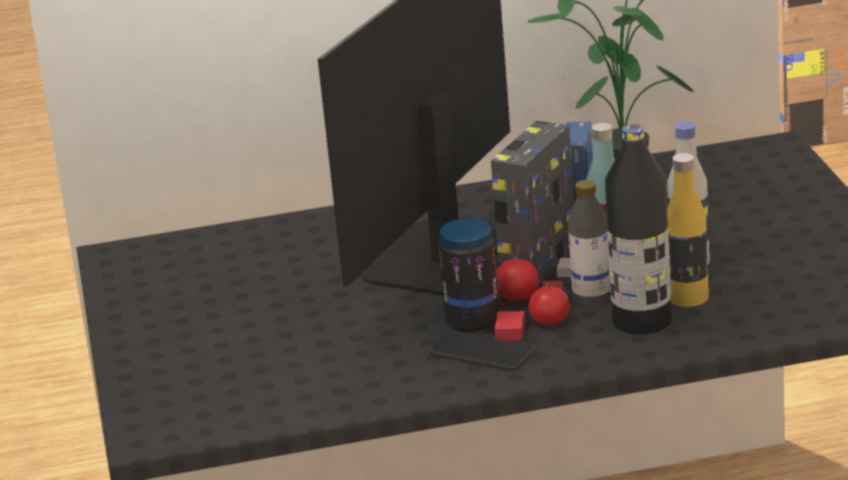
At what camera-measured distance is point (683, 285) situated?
3.386m

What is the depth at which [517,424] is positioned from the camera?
421.9 cm

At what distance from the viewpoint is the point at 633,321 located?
3328 millimetres

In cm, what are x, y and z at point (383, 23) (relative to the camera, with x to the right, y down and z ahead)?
(-5.9, -31.8, 333.3)

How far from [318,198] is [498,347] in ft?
2.389

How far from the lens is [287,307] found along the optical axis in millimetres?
3507

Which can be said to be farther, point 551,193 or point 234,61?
point 234,61

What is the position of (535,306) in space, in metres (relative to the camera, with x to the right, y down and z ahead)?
(0.165, 0.098, 3.360)

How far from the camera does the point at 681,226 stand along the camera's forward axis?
3.343 m

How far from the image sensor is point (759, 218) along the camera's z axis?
11.963ft

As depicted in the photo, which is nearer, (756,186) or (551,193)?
(551,193)

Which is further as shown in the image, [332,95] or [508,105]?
[508,105]

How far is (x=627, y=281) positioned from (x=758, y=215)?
44.1cm

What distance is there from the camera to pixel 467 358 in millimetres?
3298

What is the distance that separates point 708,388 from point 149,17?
1291 mm

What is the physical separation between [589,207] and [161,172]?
854 millimetres

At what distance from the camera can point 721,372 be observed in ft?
10.682
